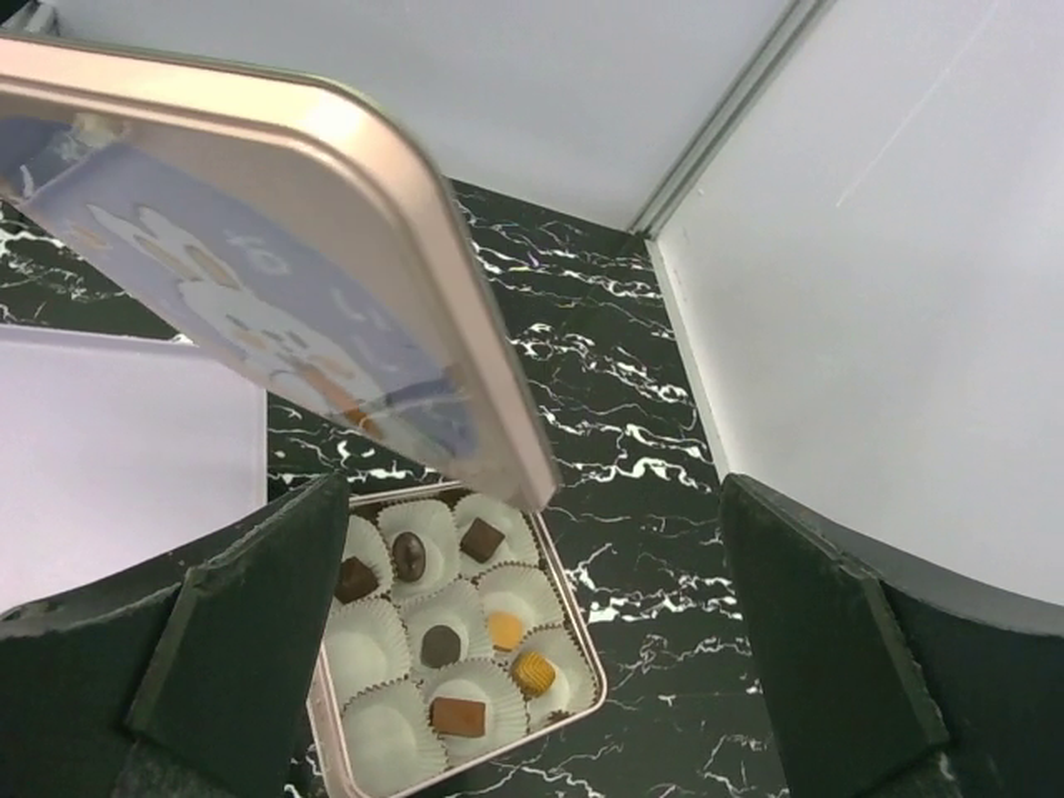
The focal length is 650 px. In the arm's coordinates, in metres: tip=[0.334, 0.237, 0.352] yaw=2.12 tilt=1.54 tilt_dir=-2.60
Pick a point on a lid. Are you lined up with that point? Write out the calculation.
Lid: at (256, 203)
Where the gripper would land if it went straight down: (271, 753)
Error right in the image ≈ -0.073 m
Error up in the image ≈ 0.041 m
Image right, in the arm's axes = (cos(yaw), sin(yaw)) = (cos(2.12), sin(2.12)) = (-0.522, 0.853)
Image up, in the arm's axes = (-sin(yaw), cos(yaw)) = (-0.853, -0.522)
Move = error right × image right + error up × image up = -0.073 × (-0.522, 0.853) + 0.041 × (-0.853, -0.522) = (0.003, -0.084) m
Goal = tip + move = (0.334, 0.237) + (0.003, -0.084) = (0.337, 0.153) m
Length of the move = √(0.003² + (-0.084)²) = 0.084 m
Lined up (within 0.02 m)? 0.084 ≥ 0.02, so no
